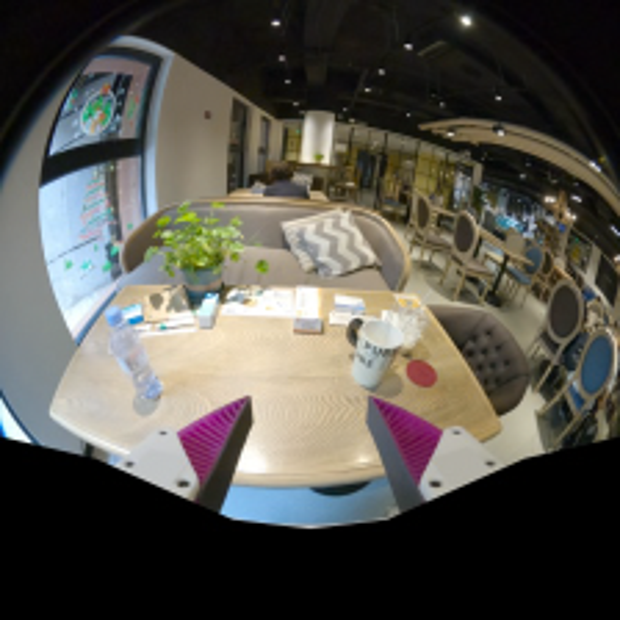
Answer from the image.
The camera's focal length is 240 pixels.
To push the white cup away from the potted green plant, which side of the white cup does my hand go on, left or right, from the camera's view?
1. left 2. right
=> 1. left
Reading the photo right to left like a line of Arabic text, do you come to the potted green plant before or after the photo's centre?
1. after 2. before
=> 1. after
